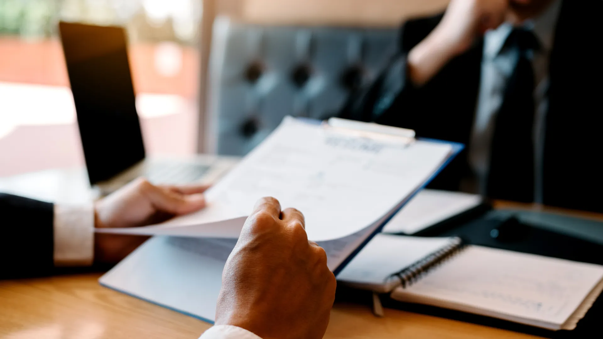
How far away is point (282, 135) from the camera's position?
0.65 metres

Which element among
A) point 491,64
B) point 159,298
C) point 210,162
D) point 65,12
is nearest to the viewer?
point 159,298

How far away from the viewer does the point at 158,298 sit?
440mm

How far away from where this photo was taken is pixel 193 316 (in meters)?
0.41

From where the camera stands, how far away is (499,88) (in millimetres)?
1421

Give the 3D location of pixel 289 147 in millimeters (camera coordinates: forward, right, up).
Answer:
(621, -17, 30)

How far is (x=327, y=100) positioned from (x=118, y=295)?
44.7 inches

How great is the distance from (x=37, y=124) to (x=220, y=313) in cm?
317

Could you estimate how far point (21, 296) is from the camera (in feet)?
1.46

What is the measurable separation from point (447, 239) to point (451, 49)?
27.2 inches

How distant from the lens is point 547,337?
0.40 metres

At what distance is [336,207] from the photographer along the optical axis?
48 cm

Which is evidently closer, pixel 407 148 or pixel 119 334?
pixel 119 334

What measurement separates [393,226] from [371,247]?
0.44 ft

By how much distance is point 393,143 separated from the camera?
0.59 meters

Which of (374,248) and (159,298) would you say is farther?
(374,248)

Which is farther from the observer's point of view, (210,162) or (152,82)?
(152,82)

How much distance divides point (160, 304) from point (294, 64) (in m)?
1.18

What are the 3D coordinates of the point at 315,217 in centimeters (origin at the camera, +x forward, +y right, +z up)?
(47, 1, -5)

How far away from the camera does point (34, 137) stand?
2.89m

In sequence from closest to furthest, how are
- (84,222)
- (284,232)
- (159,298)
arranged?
(284,232) < (159,298) < (84,222)

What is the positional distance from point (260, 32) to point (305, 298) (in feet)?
4.29

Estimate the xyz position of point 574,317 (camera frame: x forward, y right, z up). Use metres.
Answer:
(0.42, 0.25, -0.14)
